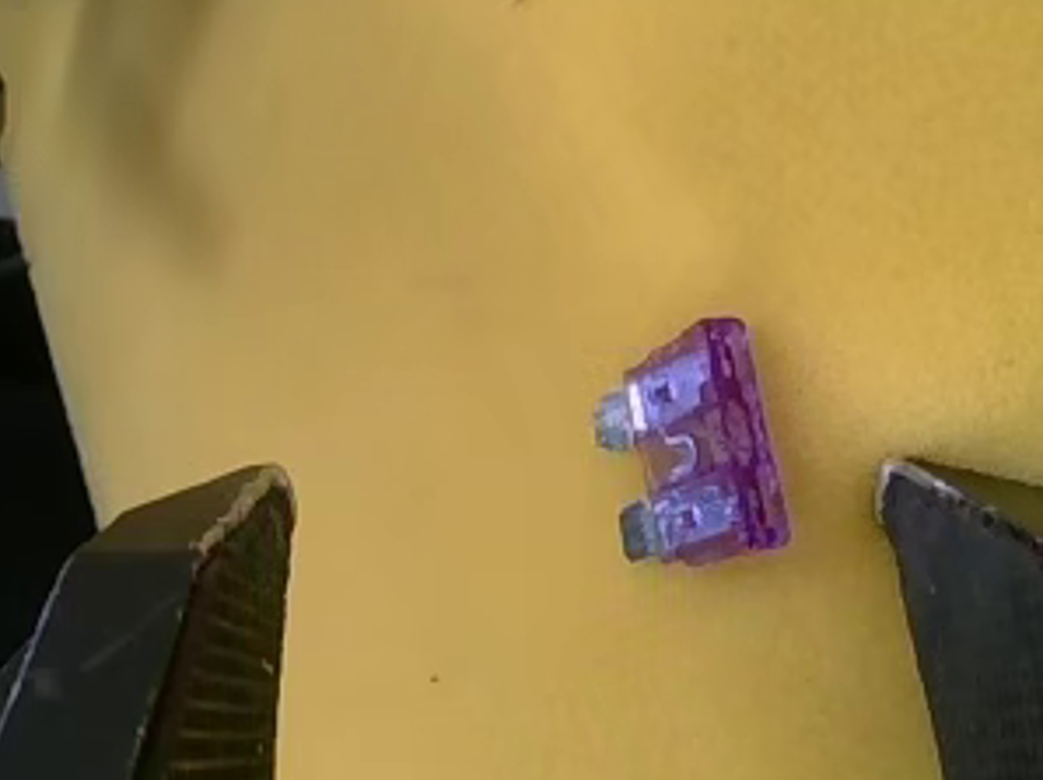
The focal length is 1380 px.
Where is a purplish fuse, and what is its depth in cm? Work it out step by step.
Location: (712, 438)
Opposite edges: (665, 346), (712, 561)
Apparent size = √((712 - 665)² + (561 - 346)²) = 220 px
Physical size ≈ 1.8 cm
Depth = focal length × physical size / apparent size = 1380 × 1.8 / 220 = 11.3 cm
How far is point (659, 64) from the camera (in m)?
0.12
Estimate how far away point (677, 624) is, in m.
0.12
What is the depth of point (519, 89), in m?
0.14
